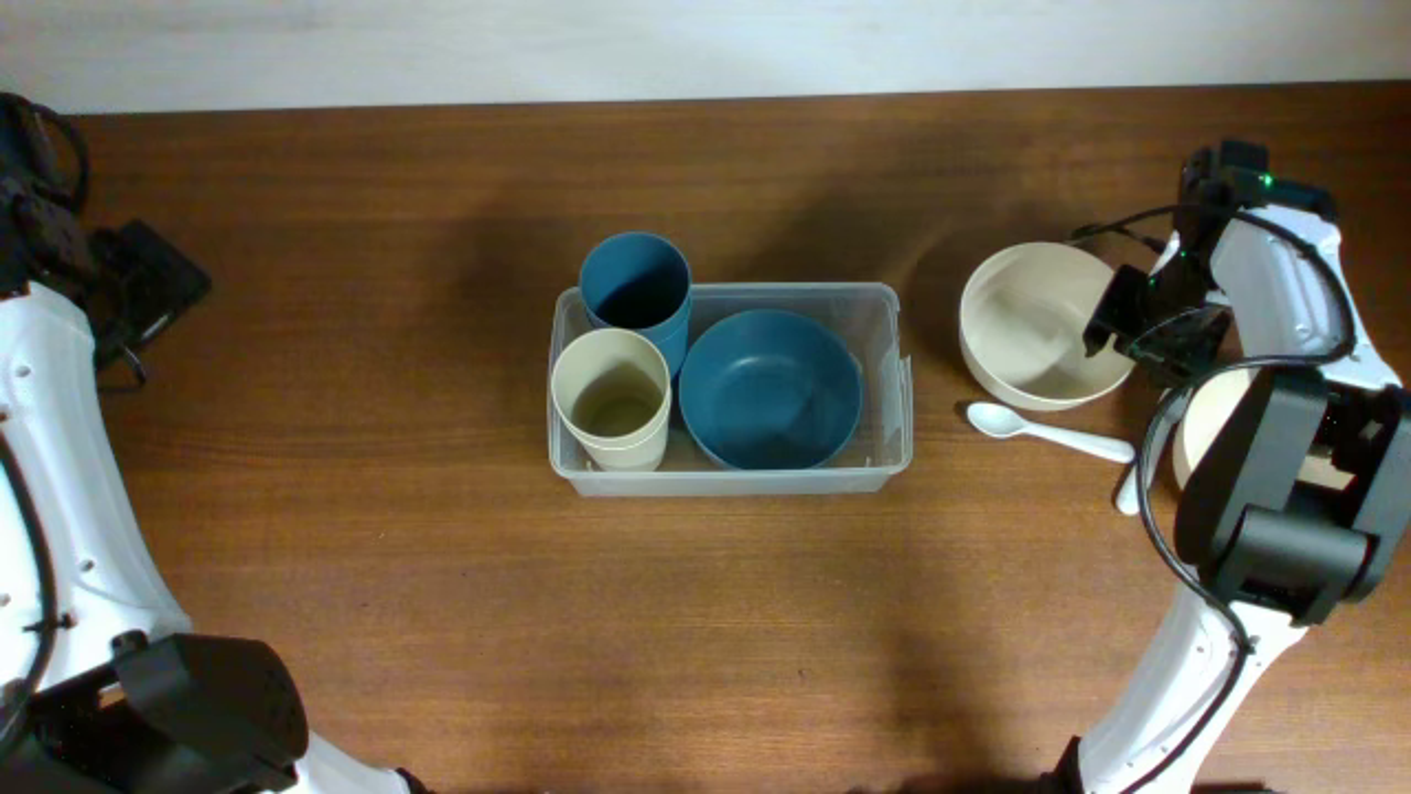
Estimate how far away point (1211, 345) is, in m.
0.844
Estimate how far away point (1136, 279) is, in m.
0.865
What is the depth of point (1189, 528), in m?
0.584
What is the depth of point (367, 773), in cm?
64.4
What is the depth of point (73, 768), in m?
0.413
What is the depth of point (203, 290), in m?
0.673
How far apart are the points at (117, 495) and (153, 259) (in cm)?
26.4
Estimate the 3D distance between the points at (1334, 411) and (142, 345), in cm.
71.5
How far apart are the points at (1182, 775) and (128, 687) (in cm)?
60.3
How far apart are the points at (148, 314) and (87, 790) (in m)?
0.321
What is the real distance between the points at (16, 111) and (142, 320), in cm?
14.4
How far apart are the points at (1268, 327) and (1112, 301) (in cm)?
26.0
